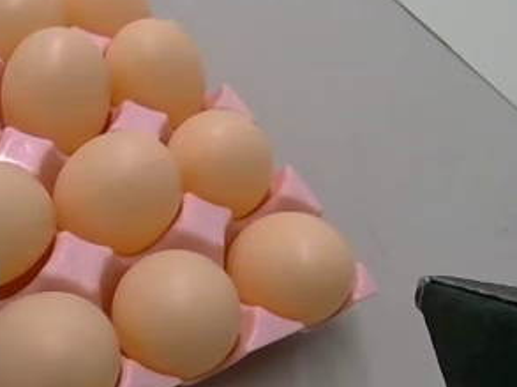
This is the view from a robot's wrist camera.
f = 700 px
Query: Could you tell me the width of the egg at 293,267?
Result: 4.1 centimeters
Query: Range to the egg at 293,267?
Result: 22.1 centimeters
